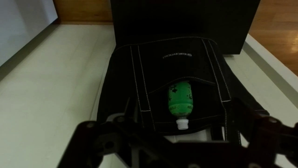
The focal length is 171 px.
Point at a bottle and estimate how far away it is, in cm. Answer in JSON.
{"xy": [180, 99], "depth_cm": 42.7}
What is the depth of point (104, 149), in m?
0.114
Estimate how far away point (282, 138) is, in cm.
11.0
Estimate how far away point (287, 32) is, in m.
1.170
